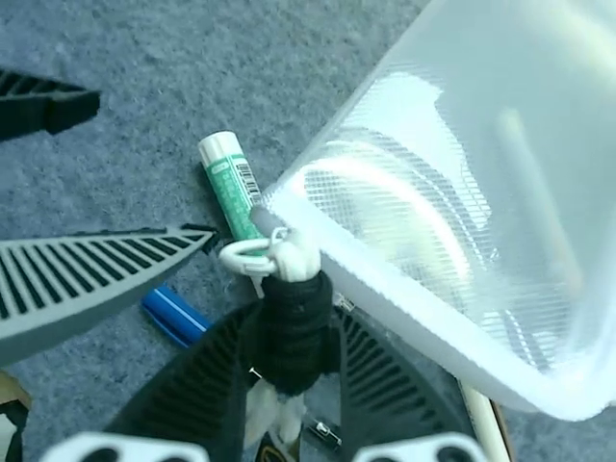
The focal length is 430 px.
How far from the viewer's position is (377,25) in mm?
223

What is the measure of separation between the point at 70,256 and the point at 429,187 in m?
0.157

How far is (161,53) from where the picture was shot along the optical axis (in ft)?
0.724

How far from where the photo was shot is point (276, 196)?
130mm

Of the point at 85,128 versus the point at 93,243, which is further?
the point at 85,128

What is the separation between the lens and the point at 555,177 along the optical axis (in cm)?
21.3

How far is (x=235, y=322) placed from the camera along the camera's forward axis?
0.113 meters

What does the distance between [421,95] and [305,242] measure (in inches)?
5.69

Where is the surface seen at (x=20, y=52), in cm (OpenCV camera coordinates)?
(-15.2, -9.2, 22.1)

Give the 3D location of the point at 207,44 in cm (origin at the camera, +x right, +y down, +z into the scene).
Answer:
(-5.7, -9.5, 22.1)

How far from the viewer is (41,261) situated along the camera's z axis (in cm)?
9.9

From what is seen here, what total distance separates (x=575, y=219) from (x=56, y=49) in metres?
0.272

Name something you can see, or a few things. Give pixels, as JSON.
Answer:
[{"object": "clear pouch", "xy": [463, 183]}]

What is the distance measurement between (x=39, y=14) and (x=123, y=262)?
192mm

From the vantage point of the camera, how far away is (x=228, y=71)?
22.0 cm

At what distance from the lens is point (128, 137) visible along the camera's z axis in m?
0.215

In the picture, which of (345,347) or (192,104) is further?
(192,104)

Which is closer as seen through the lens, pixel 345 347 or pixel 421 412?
pixel 421 412
